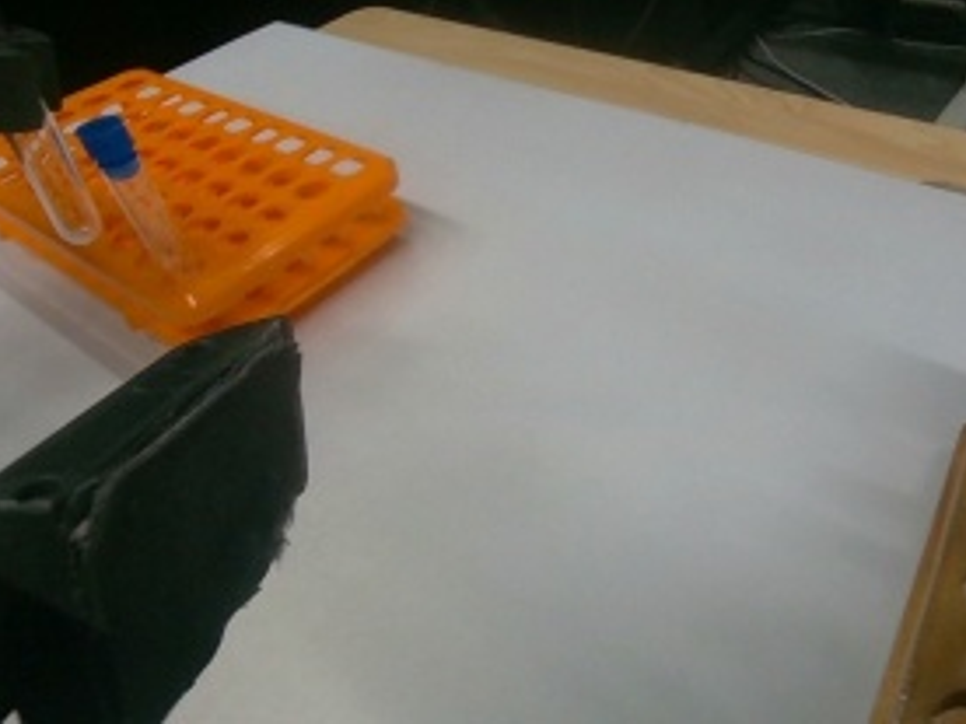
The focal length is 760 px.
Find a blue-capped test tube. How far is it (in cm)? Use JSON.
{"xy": [103, 134], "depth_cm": 26.4}
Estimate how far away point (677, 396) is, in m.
0.30
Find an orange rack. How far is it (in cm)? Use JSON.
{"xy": [278, 190], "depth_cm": 35.2}
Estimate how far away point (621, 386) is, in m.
0.31
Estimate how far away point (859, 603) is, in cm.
23.3
